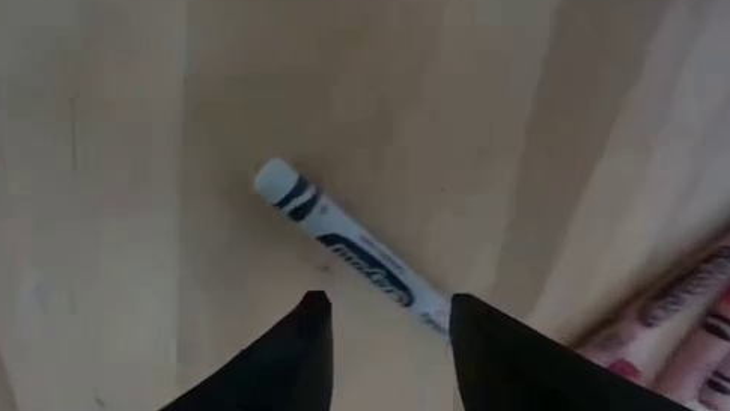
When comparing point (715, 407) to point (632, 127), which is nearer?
point (632, 127)

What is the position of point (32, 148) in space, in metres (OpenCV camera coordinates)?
(-0.066, -0.011, 0.095)

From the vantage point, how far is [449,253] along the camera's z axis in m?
0.121

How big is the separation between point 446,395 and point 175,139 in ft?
0.337

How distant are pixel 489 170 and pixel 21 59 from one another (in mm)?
96

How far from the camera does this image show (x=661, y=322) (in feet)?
0.445

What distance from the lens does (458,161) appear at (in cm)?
11.0

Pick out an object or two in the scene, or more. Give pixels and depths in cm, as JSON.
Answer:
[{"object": "grey paper-wrapped crayon", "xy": [352, 247], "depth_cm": 11.5}]

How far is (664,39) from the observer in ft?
0.342

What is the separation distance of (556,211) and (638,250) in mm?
29

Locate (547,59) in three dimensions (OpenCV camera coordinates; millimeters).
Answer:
(37, -30, 103)

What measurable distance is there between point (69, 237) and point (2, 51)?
1.53 inches

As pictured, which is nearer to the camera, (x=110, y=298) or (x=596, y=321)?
(x=110, y=298)

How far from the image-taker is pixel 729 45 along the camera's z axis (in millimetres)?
107

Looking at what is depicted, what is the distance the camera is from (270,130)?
0.101 m

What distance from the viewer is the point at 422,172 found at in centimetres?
11.0

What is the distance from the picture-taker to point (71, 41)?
8.8 cm

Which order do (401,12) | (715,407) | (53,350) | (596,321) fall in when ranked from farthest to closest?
(715,407) > (596,321) > (53,350) > (401,12)
